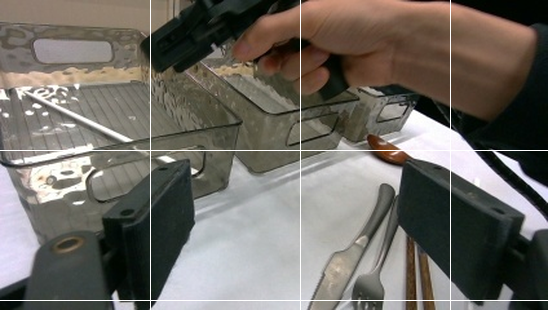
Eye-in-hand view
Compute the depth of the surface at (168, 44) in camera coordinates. Roughly 20.0 centimeters
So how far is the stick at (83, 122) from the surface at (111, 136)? Roughly 4.1 centimeters
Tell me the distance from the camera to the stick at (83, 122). Roughly 30.4 centimeters
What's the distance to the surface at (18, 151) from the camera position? Roughly 25.4 centimeters
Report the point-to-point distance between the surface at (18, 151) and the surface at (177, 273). Roughly 19.5 centimeters
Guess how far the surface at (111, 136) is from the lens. Roughly 29.5 centimeters
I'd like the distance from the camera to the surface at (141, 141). Roughly 18.5 centimeters
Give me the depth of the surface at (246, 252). Roughly 22.5 centimeters
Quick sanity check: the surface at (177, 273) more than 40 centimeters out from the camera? No
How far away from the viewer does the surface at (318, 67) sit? Roughly 20.9 centimeters
